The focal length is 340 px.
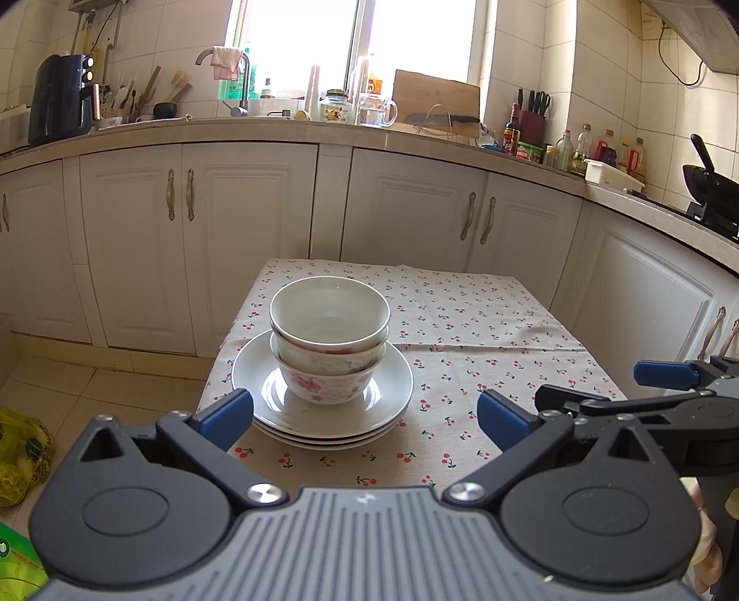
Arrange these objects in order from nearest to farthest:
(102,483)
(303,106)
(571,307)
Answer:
(102,483), (571,307), (303,106)

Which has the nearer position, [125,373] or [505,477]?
[505,477]

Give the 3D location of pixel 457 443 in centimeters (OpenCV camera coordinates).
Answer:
(9.3, 13.4, 32.3)

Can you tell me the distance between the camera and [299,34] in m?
1.07

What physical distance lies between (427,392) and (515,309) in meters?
0.32

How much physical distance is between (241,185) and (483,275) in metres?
0.64

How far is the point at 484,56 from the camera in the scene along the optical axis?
1.15 metres

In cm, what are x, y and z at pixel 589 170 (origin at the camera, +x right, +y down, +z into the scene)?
(78.1, -49.0, 94.3)

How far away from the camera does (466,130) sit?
3.780ft

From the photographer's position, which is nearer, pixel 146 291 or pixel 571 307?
pixel 146 291

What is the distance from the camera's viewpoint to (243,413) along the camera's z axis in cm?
12.5

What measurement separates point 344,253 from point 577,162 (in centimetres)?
96.5

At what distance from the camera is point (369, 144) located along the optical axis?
30.24 inches

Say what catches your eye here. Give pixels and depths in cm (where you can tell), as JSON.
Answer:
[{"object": "pale tiled floor", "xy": [93, 383], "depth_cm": 95.8}, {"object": "curved counter", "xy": [259, 131], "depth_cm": 72.0}, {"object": "window", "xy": [350, 41]}, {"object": "plates", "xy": [323, 420], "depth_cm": 30.4}]

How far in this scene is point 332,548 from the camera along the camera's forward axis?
43 mm

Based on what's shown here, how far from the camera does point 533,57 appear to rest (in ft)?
3.57

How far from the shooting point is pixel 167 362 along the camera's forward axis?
3.451 feet

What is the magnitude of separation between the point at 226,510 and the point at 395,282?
0.62 meters
